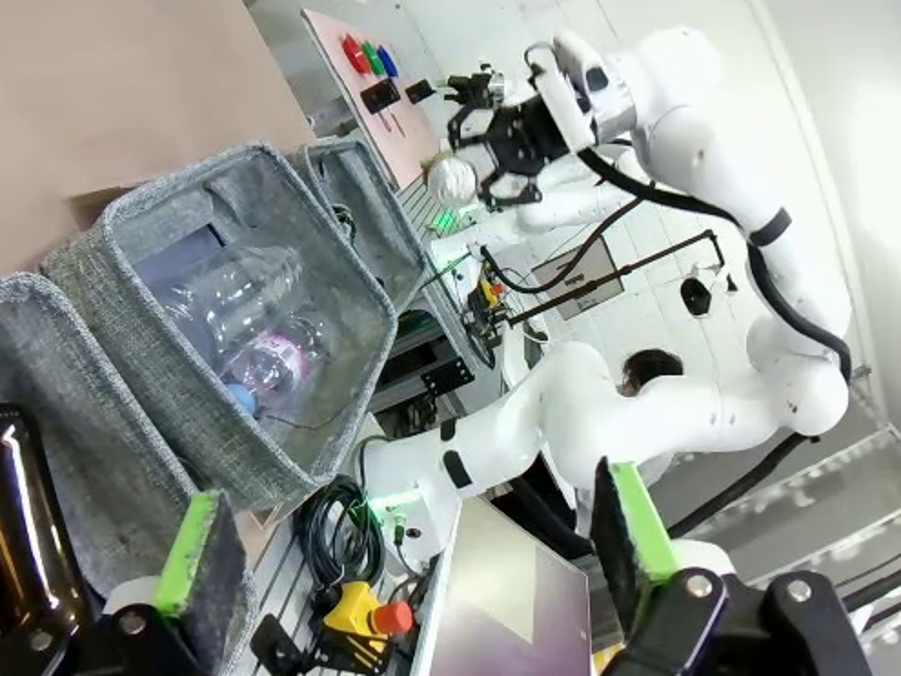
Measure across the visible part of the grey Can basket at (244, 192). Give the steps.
Real size ≈ 22.5 cm
Edges: (144, 186), (343, 460)
Size in pixels = √((343 - 144)² + (460 - 186)²) = 339 px
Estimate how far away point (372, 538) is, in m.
0.885
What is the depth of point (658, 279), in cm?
359.5
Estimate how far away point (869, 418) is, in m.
3.650
